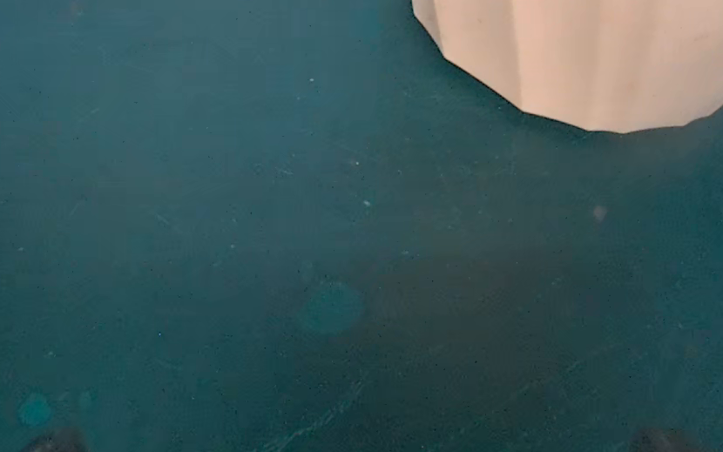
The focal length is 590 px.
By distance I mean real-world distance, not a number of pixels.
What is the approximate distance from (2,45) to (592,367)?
0.24 m

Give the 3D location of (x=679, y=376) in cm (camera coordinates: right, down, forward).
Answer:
(9.5, 4.1, 18.5)

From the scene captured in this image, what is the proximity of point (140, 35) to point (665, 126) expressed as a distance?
0.21m

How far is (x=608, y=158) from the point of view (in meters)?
0.22

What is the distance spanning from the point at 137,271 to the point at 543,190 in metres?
0.14

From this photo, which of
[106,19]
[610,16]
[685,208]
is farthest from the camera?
[106,19]

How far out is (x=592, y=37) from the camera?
0.17 metres

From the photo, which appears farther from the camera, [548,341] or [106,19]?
[106,19]

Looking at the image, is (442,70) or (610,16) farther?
(442,70)

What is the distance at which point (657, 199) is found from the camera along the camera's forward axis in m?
0.21

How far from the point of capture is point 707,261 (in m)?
0.20

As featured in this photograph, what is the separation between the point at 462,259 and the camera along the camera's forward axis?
7.71 inches

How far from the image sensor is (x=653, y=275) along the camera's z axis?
0.20m

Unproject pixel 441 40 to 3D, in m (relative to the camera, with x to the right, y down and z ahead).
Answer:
(0.030, -0.067, 0.218)

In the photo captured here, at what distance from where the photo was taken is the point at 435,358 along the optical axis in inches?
7.16

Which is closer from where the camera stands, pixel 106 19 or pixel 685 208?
pixel 685 208

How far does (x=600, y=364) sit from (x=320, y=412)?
0.278ft

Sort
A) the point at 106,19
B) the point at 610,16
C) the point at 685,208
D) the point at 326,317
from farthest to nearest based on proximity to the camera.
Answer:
the point at 106,19, the point at 685,208, the point at 326,317, the point at 610,16

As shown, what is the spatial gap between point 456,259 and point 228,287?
7.4 centimetres

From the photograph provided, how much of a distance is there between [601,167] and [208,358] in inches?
5.84

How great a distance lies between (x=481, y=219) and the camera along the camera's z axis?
20.3cm

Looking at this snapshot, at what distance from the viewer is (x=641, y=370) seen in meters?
0.18

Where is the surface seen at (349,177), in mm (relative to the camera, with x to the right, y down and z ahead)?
(-4, -17, 206)
